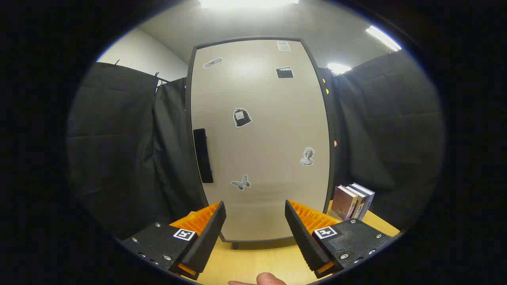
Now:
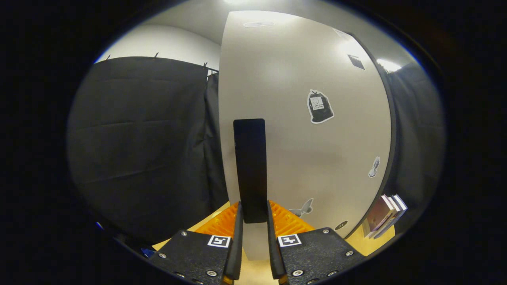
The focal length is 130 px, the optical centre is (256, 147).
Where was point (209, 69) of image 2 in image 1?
[159, 80]
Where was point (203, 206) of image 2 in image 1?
[165, 221]
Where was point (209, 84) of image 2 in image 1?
[158, 95]
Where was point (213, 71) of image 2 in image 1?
[163, 81]
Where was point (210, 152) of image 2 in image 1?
[159, 165]
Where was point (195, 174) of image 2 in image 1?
[150, 189]
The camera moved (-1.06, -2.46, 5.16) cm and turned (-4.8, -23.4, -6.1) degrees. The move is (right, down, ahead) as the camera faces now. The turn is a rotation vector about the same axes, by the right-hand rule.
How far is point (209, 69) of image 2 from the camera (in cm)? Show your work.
In image 1: (159, 80)
Lens distortion: too large to triangulate
Estimated depth ~ 108.9 cm
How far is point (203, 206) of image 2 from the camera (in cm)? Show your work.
In image 1: (165, 221)
Lens distortion: too large to triangulate
Estimated depth ~ 96.2 cm
